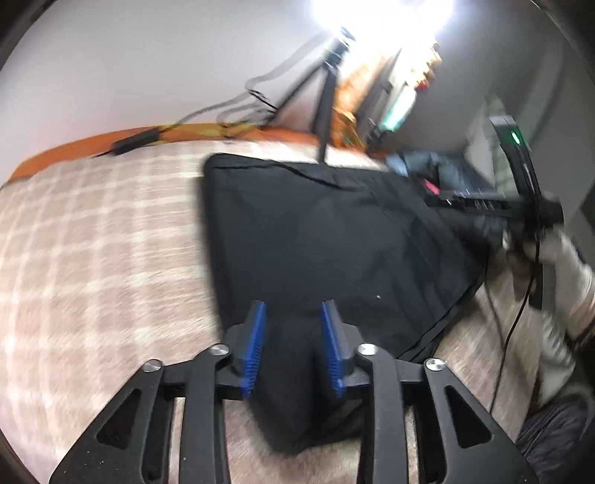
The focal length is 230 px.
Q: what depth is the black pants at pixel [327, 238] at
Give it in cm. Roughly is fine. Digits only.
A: 19
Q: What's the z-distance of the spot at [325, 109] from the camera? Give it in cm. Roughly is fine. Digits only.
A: 29
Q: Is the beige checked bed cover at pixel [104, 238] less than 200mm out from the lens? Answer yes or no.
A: Yes.
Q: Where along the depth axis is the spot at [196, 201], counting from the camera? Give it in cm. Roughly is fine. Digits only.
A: 18
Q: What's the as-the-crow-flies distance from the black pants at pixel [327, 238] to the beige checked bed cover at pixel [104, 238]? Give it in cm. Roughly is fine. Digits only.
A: 18
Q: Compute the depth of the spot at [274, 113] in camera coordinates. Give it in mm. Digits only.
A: 306
